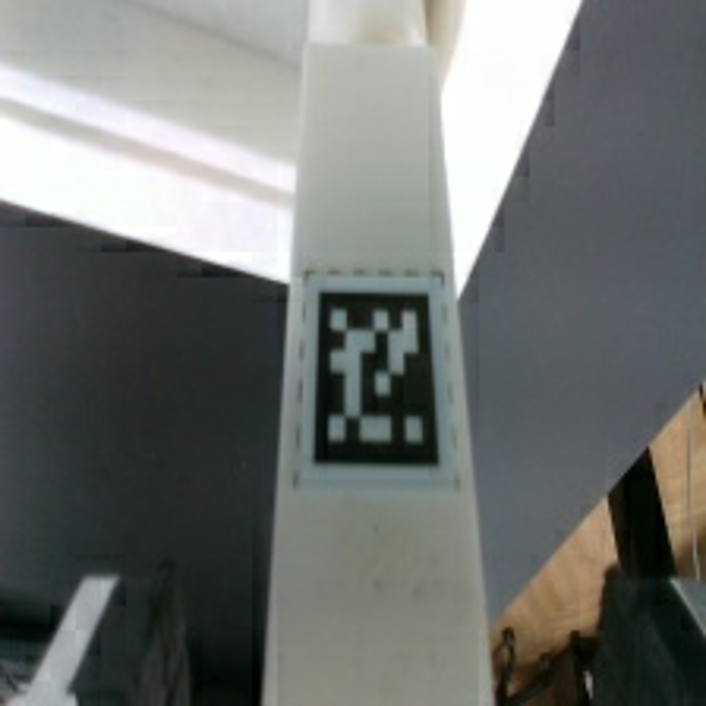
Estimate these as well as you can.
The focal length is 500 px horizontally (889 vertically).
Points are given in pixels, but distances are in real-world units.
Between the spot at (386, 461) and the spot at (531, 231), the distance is 5 inches.
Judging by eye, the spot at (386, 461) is 3 inches from the camera.
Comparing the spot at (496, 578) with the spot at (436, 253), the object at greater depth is the spot at (496, 578).
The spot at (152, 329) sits 9 inches from the camera.
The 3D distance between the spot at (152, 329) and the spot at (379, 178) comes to 6 inches.
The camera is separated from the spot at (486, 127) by 6 inches.
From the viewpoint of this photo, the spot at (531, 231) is 8 inches away.
